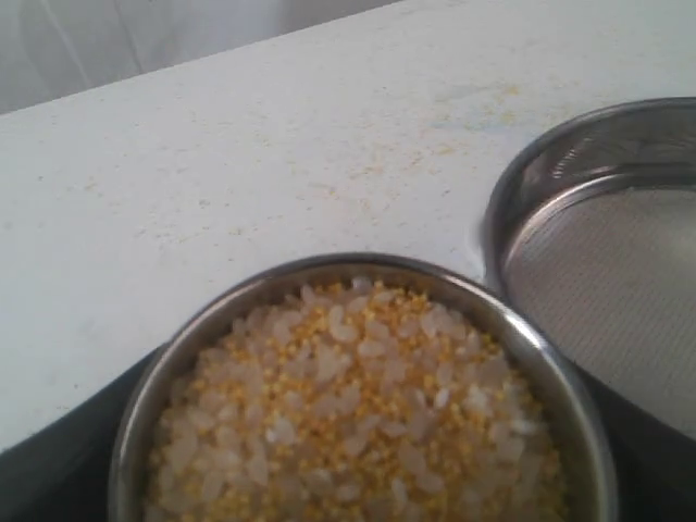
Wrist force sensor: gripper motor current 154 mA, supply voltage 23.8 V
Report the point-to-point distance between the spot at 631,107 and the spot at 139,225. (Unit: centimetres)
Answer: 26.5 cm
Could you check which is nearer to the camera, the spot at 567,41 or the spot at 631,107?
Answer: the spot at 631,107
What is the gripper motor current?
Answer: 154 mA
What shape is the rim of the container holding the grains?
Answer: The rim is round.
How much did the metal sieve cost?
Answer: Can't tell from the photo.
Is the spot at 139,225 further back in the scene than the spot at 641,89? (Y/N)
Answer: N
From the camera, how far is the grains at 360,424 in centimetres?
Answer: 7.7 cm
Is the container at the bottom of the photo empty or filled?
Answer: Filled with grains.
